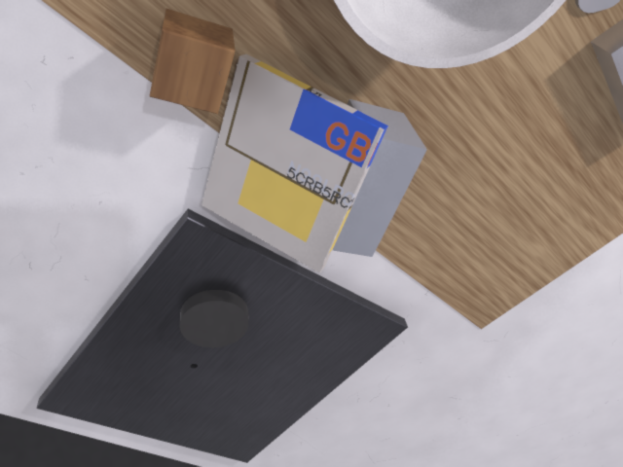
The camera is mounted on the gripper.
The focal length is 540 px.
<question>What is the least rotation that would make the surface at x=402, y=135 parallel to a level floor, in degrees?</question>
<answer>90 deg</answer>
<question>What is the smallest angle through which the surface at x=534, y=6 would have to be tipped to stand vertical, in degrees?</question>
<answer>4 deg</answer>
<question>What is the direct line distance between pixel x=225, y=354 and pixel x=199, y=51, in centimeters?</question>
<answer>22.0 centimetres</answer>
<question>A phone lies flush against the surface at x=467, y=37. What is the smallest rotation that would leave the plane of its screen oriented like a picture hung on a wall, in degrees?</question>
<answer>11 deg</answer>
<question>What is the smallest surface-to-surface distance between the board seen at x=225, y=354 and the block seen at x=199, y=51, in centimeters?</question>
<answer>7.4 centimetres</answer>
